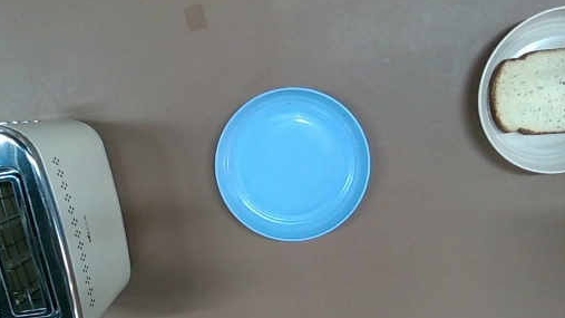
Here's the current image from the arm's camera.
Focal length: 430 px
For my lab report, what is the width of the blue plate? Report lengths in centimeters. 19.9
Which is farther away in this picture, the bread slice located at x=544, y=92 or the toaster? bread slice
